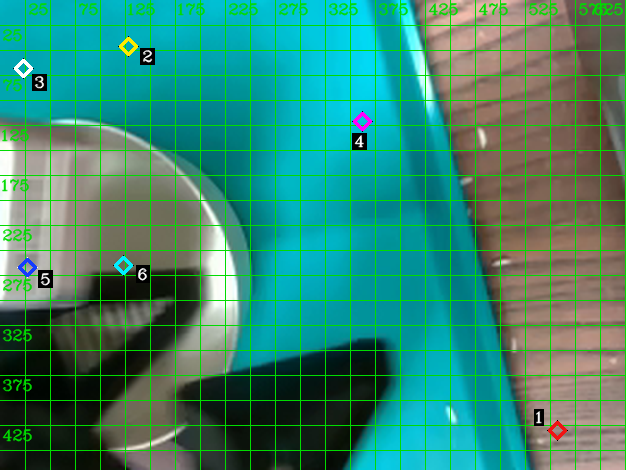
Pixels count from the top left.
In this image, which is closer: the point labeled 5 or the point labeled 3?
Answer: The point labeled 5
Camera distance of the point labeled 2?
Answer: 30.0 centimeters
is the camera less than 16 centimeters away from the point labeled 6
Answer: No
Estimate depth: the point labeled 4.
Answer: 28.1 centimeters
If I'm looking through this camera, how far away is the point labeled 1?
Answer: 28.3 centimeters
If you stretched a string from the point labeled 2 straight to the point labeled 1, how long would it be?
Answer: 21.4 centimeters
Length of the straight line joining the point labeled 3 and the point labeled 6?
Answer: 11.1 centimeters
